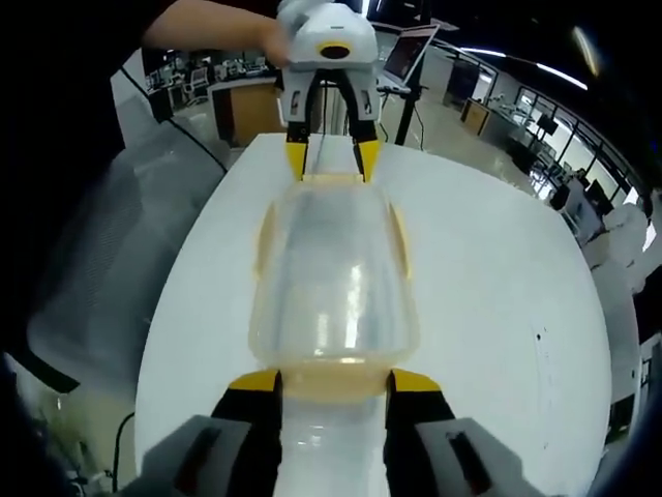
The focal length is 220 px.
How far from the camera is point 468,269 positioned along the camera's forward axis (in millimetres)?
292

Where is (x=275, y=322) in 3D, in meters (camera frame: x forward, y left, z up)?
(0.183, 0.050, -0.050)

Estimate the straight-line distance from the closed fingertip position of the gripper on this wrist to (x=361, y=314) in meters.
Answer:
0.07

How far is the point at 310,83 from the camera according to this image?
15.3 centimetres

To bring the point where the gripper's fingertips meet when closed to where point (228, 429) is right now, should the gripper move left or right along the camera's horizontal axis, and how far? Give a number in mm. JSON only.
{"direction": "left", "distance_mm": 45}

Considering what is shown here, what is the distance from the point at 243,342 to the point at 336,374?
0.474ft

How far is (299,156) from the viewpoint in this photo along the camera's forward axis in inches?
7.61

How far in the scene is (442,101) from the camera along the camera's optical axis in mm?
4052

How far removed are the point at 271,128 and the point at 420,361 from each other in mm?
2085

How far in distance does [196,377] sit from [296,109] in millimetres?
294

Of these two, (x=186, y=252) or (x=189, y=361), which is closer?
(x=189, y=361)

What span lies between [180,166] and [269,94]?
1.67 metres

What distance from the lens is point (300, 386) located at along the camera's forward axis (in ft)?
0.35

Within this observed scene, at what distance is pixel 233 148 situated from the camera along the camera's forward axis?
6.012 ft

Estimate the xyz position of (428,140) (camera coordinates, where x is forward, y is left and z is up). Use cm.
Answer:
(237.7, -130.3, 170.0)

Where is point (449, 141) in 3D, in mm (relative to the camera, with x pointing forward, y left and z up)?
(2534, -1761, 1876)

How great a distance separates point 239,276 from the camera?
0.25 m

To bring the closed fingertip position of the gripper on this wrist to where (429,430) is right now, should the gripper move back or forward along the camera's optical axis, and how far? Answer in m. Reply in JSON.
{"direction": "back", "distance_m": 0.078}

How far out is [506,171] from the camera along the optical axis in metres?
2.42

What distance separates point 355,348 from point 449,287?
178mm

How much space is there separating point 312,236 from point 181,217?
0.25 metres

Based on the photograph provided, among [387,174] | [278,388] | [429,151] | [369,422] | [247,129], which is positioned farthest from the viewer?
[429,151]

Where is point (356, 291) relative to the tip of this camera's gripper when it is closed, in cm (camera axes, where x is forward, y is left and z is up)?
(7.6, -1.1, 3.2)

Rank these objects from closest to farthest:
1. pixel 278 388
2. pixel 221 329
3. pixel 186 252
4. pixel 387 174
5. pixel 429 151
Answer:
pixel 278 388
pixel 221 329
pixel 186 252
pixel 387 174
pixel 429 151

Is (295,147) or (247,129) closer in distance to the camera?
(295,147)

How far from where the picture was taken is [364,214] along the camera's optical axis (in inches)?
10.18

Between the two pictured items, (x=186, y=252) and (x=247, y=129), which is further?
(x=247, y=129)
